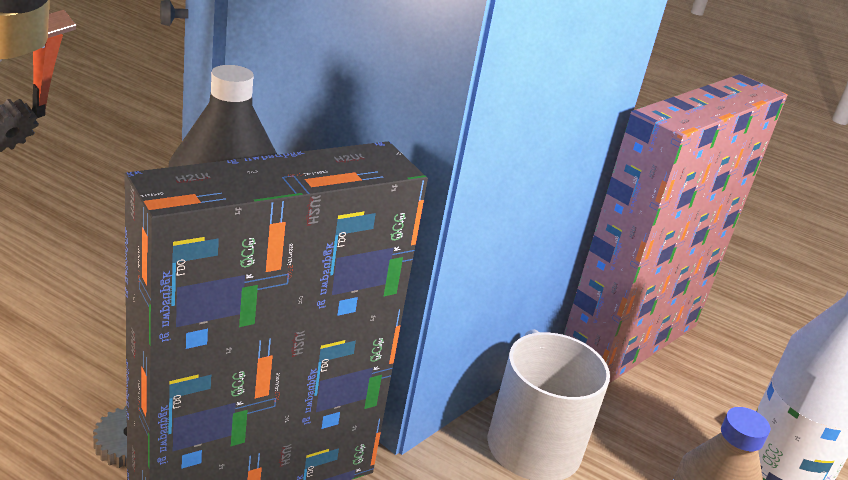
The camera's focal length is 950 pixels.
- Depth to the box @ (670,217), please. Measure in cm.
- It's about 85.6 cm away.
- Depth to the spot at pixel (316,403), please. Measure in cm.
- It's about 71.7 cm away.
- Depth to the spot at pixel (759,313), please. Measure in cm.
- It's about 111.2 cm away.
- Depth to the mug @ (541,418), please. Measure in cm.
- It's about 79.0 cm away.
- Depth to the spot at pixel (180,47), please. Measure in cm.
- It's about 149.5 cm away.
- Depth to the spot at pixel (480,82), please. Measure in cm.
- It's about 64.2 cm away.
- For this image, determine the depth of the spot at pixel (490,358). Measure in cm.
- Depth: 87.1 cm.
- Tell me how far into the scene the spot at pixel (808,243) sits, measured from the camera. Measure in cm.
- It's 127.9 cm away.
